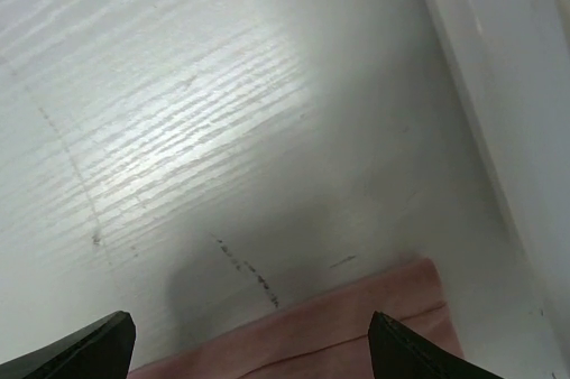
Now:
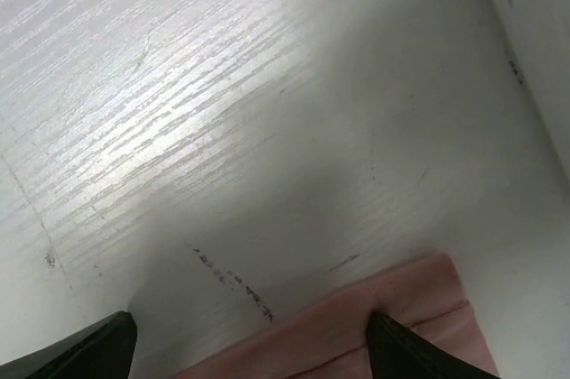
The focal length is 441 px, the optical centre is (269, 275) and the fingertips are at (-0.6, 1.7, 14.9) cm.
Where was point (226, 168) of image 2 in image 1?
[251, 174]
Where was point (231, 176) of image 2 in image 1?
[255, 181]
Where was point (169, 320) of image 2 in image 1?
[191, 298]
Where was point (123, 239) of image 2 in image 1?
[159, 226]
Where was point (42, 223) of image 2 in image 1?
[93, 208]
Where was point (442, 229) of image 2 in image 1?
[425, 239]
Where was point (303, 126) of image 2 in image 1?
[317, 145]
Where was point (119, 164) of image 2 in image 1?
[163, 164]
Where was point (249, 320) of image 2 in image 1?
[258, 304]
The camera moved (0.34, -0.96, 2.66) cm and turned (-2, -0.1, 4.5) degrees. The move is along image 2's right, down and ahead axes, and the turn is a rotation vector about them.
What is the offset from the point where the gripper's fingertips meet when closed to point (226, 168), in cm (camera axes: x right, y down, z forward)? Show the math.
In image 1: (251, 174)
Lens distortion: small
Corrected for the turn = (251, 174) rotated by (2, 0.1, -4.5) degrees = (243, 159)
Parallax in x = 243 - 226 = 17 px
Pixels from centre = 243 - 269 = -26 px
Depth = (focal length × move right - pixels from centre × move ahead) / parallax = (441 × 0.34 - (-26) × 2.66) / 17 = (149.94 - (-69.16)) / 17 = 219.1 / 17 = 12.9 cm
Right of the camera = (x - centre x) × depth / focal length = (226 - 269) × 12.9 / 441 = -1.3 cm
Down from the camera = (y - centre y) × depth / focal length = (168 - 275) × 12.9 / 441 = -3.1 cm
From the fingertips = (right, down, depth) - fingertips = (-1.3, -3.1, 12.9) - (-0.6, 1.7, 14.9) = (-0.7, -4.8, -2.0) cm
Between the fingers? no
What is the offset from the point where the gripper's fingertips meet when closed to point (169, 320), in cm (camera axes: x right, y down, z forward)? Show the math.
In image 1: (191, 298)
Lens distortion: small
Corrected for the turn = (191, 298) rotated by (2, 0.1, -4.5) degrees = (193, 289)
Parallax in y = 289 - 320 = -31 px
Pixels from centre = 289 - 275 = 14 px
Depth = (focal length × move down - pixels from centre × move ahead) / parallax = (441 × (-0.96) - 14 × 2.66) / (-31) = (-423.36 - 37.24) / (-31) = -460.6 / (-31) = 14.9 cm
Right of the camera = (x - centre x) × depth / focal length = (169 - 269) × 14.9 / 441 = -3.4 cm
Down from the camera = (y - centre y) × depth / focal length = (320 - 275) × 14.9 / 441 = 1.5 cm
From the fingertips = (right, down, depth) - fingertips = (-3.4, 1.5, 14.9) - (-0.6, 1.7, 14.9) = (-2.8, -0.2, 0.0) cm
Between the fingers? maybe
